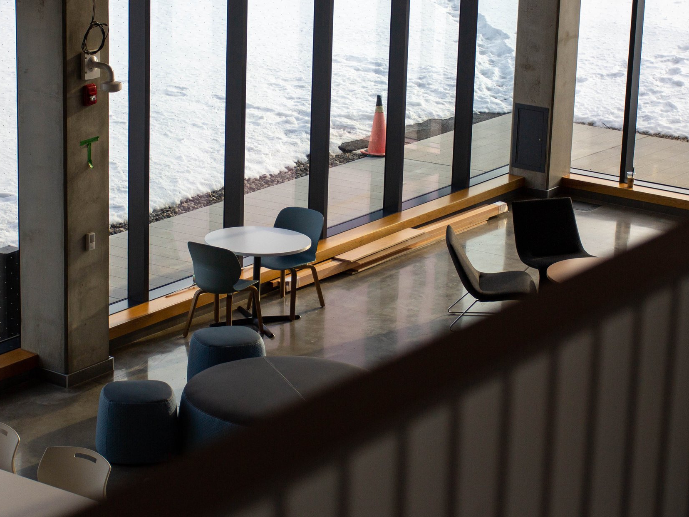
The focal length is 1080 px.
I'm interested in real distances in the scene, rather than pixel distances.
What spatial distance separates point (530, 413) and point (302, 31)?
8928mm

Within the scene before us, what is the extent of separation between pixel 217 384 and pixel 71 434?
115 cm

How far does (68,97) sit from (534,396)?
6.14 meters

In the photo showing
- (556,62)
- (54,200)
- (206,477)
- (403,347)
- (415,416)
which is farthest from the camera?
(556,62)

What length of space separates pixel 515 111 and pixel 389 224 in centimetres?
278

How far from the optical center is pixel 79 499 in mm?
4767

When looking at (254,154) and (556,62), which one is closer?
(254,154)

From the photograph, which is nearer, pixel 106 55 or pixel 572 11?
pixel 106 55

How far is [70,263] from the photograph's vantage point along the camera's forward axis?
719 cm

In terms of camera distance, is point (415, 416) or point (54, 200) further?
point (54, 200)

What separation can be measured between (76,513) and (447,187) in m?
12.0

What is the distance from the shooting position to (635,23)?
40.7 feet

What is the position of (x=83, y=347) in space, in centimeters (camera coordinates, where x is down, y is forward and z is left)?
(63, 748, 184)

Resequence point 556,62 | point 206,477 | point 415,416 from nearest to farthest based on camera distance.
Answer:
point 206,477, point 415,416, point 556,62

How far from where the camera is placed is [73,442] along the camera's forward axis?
667 centimetres

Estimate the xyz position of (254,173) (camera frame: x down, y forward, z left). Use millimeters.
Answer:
(-769, 9731, 821)

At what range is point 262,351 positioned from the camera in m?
7.14

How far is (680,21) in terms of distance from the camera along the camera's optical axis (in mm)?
12359

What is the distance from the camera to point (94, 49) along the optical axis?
7.07 metres

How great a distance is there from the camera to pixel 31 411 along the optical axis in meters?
7.08

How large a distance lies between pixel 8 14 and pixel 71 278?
72.0 inches

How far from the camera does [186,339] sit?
847 cm

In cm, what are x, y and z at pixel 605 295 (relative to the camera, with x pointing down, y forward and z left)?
(4, 109, -26)
